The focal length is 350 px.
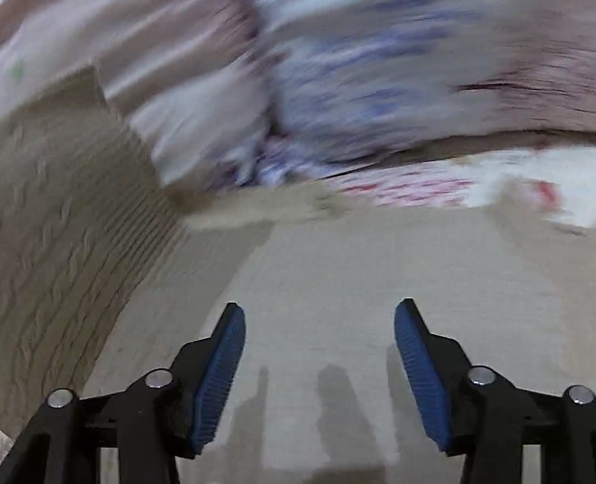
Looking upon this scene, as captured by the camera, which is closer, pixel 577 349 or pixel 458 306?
pixel 577 349

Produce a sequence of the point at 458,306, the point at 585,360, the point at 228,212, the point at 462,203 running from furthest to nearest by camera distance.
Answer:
the point at 228,212 > the point at 462,203 > the point at 458,306 > the point at 585,360

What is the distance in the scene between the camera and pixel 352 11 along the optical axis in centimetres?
19.1

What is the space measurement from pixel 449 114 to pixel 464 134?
0.082 feet

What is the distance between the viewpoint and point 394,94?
224mm

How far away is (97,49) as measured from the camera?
8.62 inches

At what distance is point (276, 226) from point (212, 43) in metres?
0.154

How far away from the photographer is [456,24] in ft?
0.568

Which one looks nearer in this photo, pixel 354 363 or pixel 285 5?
pixel 354 363

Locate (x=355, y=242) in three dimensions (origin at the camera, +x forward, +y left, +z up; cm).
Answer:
(22.8, -3.8, 0.0)

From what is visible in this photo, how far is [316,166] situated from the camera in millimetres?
289

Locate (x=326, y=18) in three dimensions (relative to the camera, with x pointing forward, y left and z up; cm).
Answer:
(20.1, -1.7, 14.9)

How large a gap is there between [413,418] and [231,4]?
30.1 cm

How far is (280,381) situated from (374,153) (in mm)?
186

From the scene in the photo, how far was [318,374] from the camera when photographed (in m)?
0.174

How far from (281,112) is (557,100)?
0.220 meters

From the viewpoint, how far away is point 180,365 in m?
0.085

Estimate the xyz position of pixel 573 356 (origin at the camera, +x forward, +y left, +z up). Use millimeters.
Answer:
(125, -131, -58)

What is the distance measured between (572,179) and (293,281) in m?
0.216

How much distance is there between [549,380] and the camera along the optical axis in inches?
4.84

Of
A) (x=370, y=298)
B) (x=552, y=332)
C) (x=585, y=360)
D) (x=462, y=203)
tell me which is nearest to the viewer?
(x=585, y=360)

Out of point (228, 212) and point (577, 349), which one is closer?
point (577, 349)

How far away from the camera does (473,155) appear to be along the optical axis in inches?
9.73
